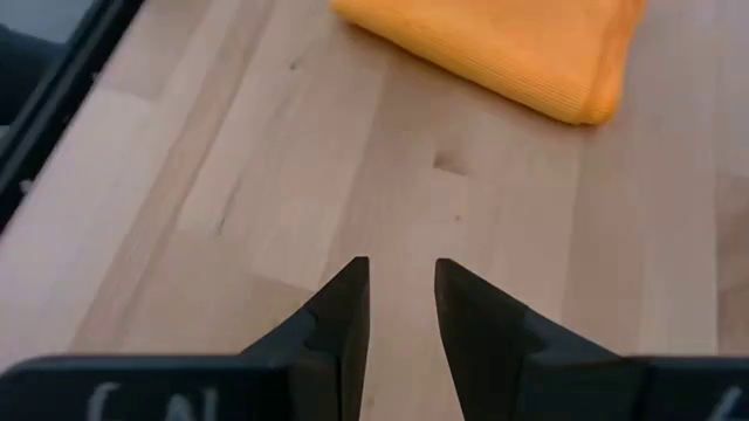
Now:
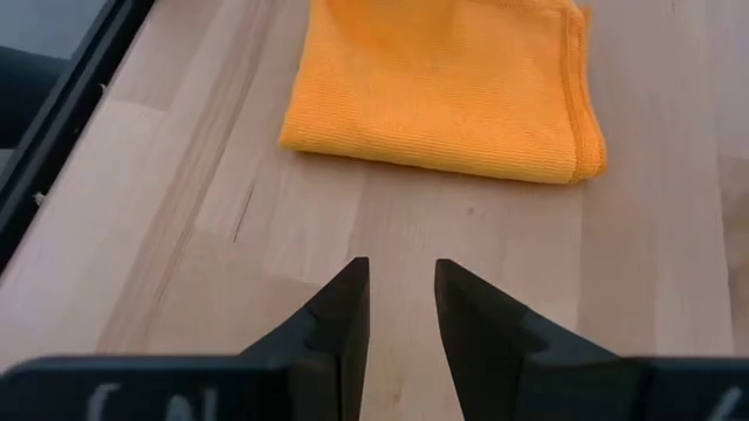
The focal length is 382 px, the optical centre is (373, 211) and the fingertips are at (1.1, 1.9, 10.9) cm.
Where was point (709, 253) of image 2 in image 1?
[700, 256]
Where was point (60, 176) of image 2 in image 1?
[45, 165]
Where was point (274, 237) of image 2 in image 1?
[258, 232]
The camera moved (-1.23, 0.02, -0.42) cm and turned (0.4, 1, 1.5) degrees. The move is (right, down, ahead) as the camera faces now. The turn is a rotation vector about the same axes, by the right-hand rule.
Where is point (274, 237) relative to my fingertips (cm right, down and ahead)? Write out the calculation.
In image 1: (258, 232)
Lens distortion: small
Without the rotation = (258, 232) rotated by (-0.4, -1, -1.5) degrees = (251, 238)
Parallax in x = 251 - 274 = -23 px
Pixels from centre = 251 - 373 = -122 px
Depth = (focal length × move right - pixels from centre × move ahead) / parallax = (382 × (-1.23) - (-122) × (-0.42)) / (-23) = (-469.86 - 51.24) / (-23) = -521.1 / (-23) = 22.7 cm
Right of the camera = (x - centre x) × depth / focal length = (274 - 373) × 22.7 / 382 = -5.9 cm
Down from the camera = (y - centre y) × depth / focal length = (237 - 211) × 22.7 / 382 = 1.5 cm
From the fingertips = (right, down, depth) - fingertips = (-5.9, 1.5, 22.7) - (1.1, 1.9, 10.9) = (-7.0, -0.4, 11.8) cm
Is that point where the fingertips would close? no
